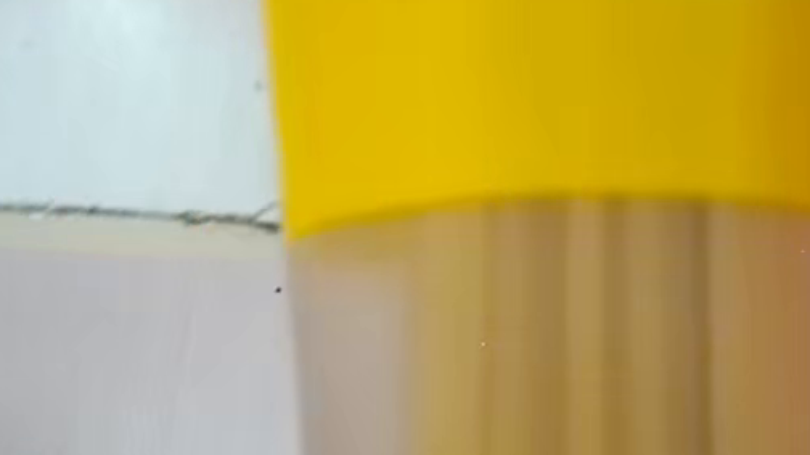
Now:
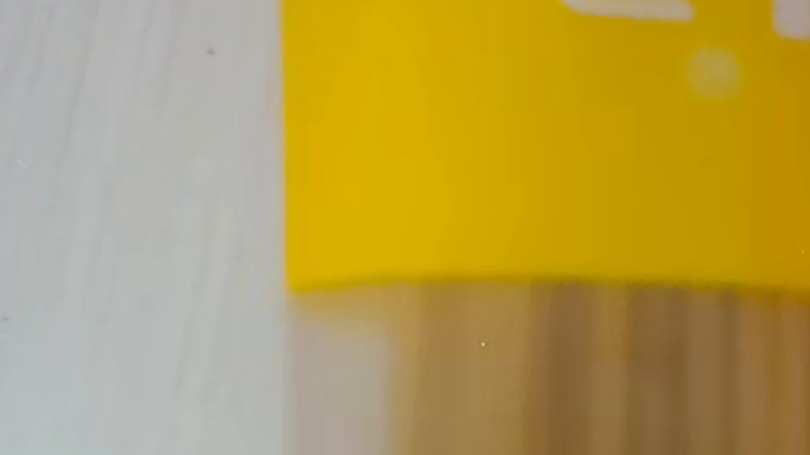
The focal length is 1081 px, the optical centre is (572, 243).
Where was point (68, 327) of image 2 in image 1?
out of view
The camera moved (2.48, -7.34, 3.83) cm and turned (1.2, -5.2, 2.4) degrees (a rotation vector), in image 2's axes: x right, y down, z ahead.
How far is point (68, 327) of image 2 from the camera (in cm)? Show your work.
Match in image 1: out of view, so can't triangulate
Depth ≈ 14.7 cm
